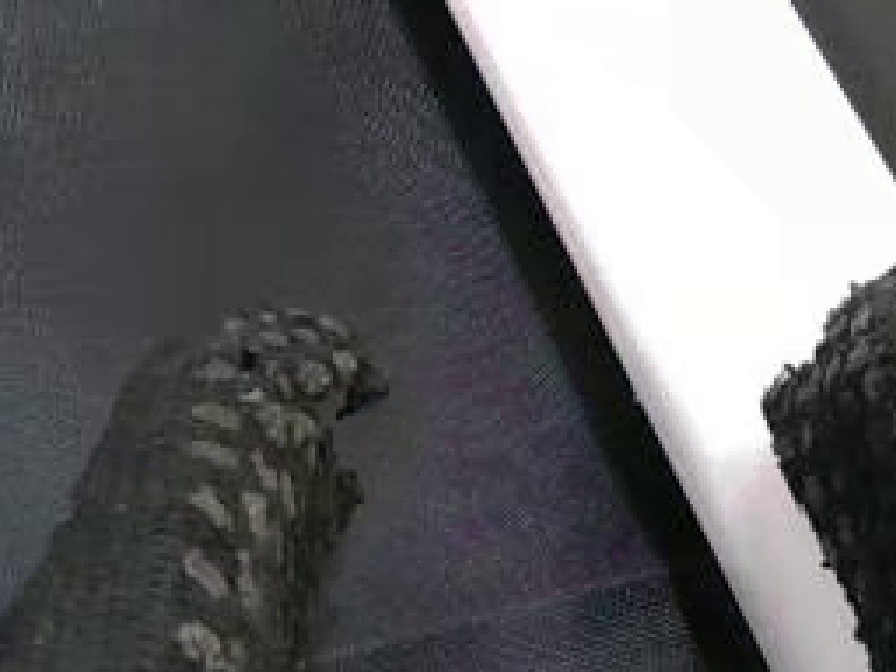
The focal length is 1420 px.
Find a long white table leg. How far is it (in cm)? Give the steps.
Position in the image: (551, 36)
Opposite edges: (583, 281), (870, 142)
Size in the image = √((870 - 583)² + (281 - 142)²) = 319 px
Physical size ≈ 3.0 cm
Depth = focal length × physical size / size in the image = 1420 × 3.0 / 319 = 13.4 cm
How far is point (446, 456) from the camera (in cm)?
13.5
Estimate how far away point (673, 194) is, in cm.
13.0
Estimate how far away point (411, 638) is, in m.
0.126
